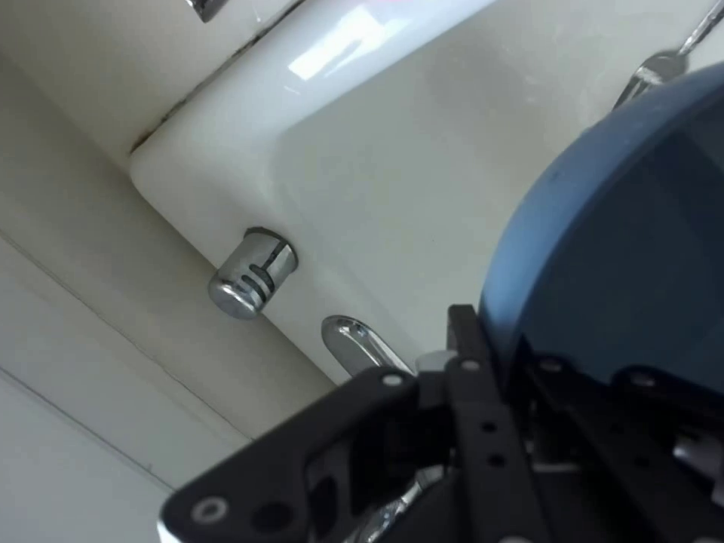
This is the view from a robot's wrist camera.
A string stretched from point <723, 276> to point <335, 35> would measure 0.186 metres.
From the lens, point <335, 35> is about 0.253 metres away.
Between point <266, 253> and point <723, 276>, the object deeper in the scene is point <266, 253>.
